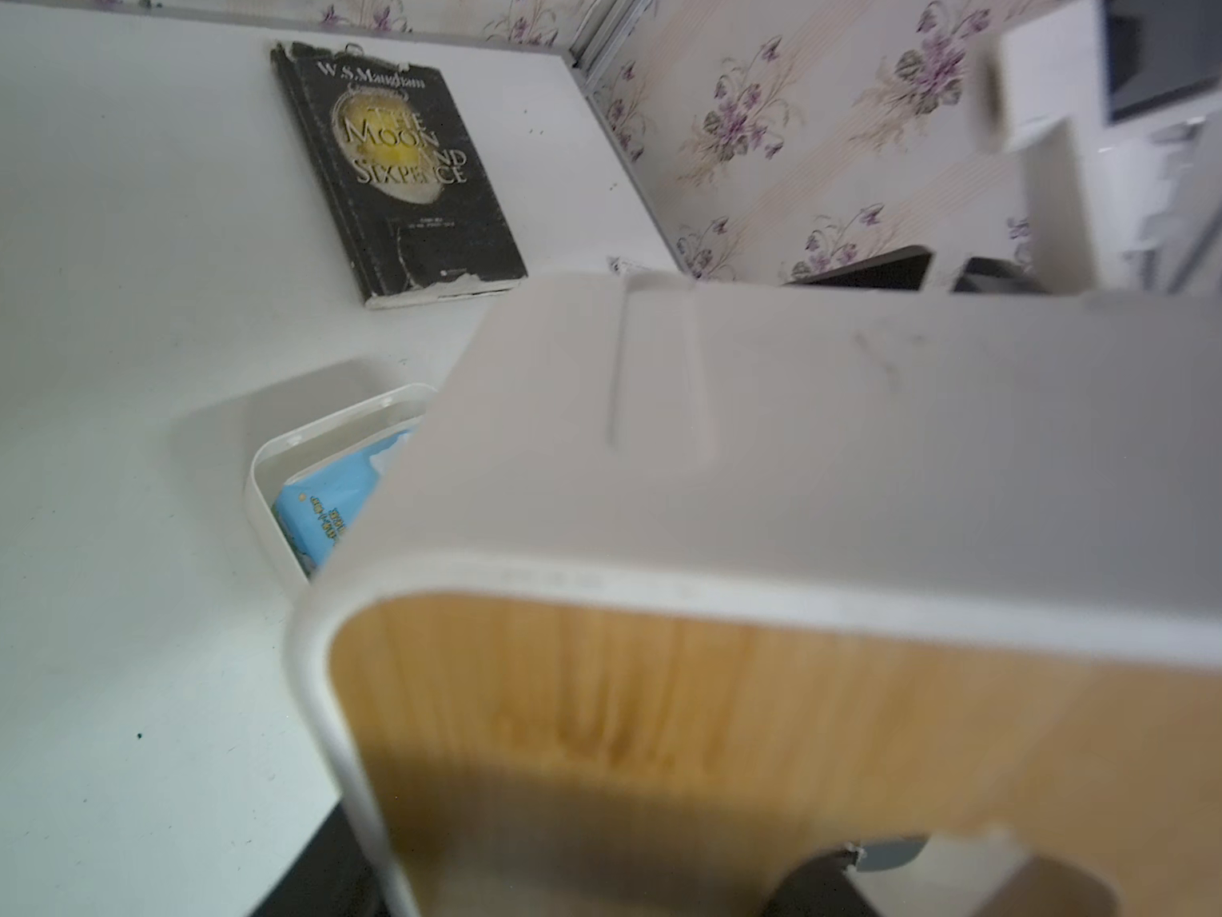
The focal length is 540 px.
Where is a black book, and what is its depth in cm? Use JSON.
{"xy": [427, 239], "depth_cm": 44.8}
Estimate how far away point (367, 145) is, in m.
0.446
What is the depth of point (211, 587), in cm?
30.6
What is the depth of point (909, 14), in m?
0.528
